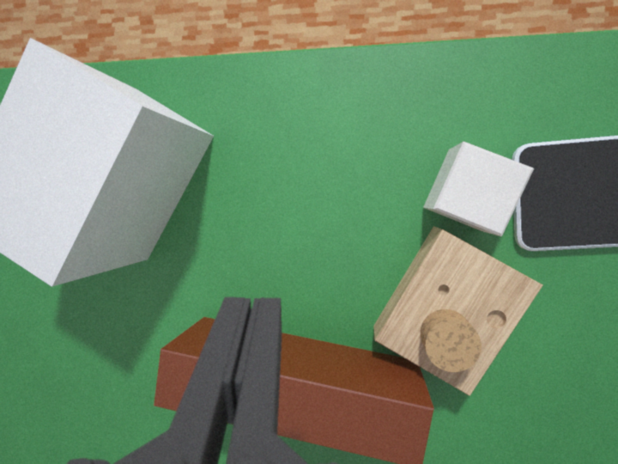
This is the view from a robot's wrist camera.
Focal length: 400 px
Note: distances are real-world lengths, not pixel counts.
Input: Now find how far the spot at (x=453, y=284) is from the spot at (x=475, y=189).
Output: 6.2cm
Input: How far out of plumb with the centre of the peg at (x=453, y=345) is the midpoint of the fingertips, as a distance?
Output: 10.0cm
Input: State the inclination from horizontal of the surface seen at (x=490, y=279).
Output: 0 deg
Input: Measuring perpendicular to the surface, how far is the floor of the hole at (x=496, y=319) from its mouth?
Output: 0.5cm
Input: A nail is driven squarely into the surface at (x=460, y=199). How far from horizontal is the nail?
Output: 90 deg
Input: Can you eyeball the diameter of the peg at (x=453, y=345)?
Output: 3.2cm
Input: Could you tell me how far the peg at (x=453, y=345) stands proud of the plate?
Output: 2.2cm
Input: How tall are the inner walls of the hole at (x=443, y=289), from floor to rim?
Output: 0.6cm
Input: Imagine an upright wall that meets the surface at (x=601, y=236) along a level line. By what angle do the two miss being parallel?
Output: 90 deg
